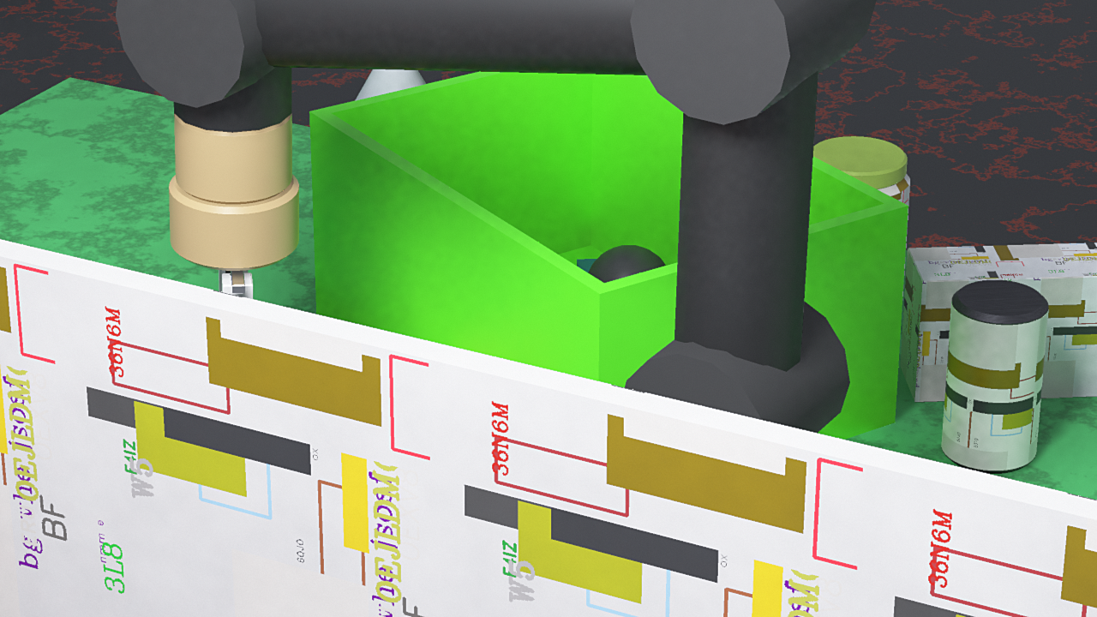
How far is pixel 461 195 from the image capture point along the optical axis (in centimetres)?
204.0

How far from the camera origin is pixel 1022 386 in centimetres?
200.2

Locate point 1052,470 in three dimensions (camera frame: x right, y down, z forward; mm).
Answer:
(350, 113, 2037)

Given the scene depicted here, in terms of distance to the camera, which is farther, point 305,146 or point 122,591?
point 305,146

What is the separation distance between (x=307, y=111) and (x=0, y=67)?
1.686 feet

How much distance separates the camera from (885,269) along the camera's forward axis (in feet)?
6.685

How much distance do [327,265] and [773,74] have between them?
0.704 metres

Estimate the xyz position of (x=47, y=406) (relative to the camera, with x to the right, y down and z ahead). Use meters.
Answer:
(-0.308, 0.060, 1.798)

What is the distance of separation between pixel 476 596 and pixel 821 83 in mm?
2810

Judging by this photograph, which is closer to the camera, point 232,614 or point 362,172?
point 232,614

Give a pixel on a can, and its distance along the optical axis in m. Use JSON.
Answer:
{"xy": [994, 375], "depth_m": 1.995}

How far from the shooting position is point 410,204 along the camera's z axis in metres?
2.083

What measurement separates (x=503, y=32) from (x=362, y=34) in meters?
0.101

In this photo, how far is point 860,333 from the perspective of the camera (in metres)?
2.047

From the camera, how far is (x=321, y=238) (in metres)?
2.215

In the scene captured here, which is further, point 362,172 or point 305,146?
point 305,146

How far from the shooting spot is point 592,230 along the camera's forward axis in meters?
2.361

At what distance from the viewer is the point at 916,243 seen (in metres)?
3.894
